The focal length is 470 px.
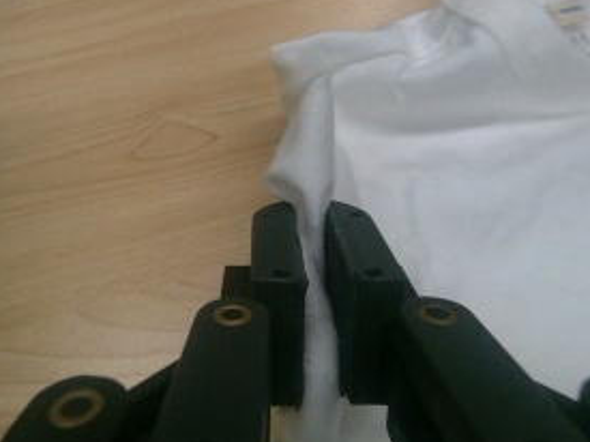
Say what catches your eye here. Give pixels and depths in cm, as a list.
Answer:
- white T-shirt (490,172): 15.9 cm

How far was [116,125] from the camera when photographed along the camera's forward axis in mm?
165

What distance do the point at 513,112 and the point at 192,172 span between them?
117 mm

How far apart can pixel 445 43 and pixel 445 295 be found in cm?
9.4

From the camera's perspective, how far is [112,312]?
0.444ft

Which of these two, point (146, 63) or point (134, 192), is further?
point (146, 63)

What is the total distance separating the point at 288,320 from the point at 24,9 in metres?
0.192

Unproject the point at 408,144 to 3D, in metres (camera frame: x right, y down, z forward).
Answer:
(0.039, -0.026, 0.164)

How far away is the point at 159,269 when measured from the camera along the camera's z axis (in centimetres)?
14.2

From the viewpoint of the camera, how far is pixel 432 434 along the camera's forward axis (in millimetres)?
63

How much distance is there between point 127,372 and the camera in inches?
5.04

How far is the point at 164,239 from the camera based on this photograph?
147mm

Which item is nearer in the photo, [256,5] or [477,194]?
[477,194]

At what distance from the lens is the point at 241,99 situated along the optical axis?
0.173m

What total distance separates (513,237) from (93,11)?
18.4 cm

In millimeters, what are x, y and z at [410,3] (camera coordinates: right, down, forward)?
(49, -94, 202)

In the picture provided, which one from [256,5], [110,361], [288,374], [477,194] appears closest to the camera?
[288,374]

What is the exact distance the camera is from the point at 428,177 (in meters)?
0.156
